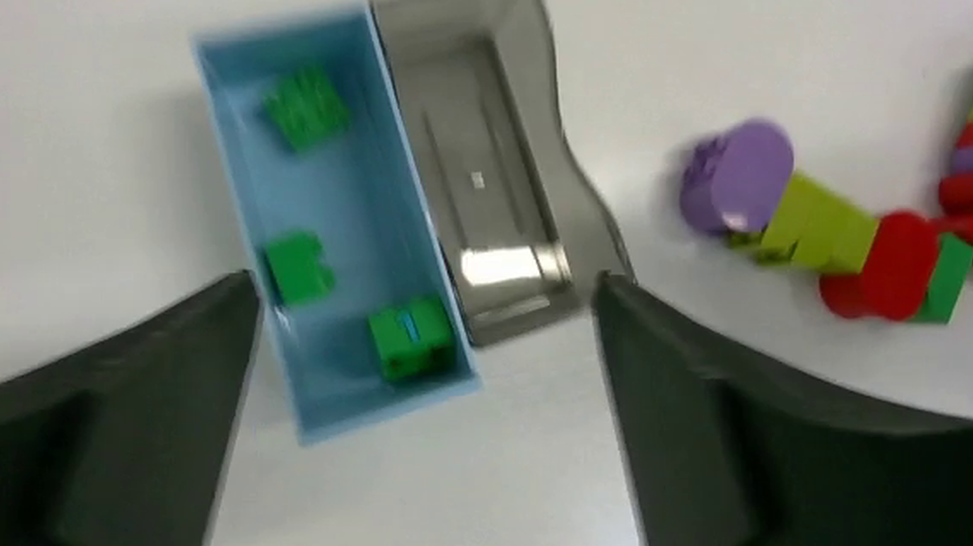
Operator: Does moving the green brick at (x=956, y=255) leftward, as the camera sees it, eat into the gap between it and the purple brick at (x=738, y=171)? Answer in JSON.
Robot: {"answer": "yes"}
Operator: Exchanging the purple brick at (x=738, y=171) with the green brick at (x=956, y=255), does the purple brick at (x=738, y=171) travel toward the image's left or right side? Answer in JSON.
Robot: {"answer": "right"}
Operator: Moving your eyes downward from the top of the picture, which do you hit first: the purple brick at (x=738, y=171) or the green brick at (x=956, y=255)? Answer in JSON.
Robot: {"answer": "the purple brick"}
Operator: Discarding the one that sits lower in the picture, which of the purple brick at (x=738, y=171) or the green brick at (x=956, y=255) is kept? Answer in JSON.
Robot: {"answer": "the purple brick"}
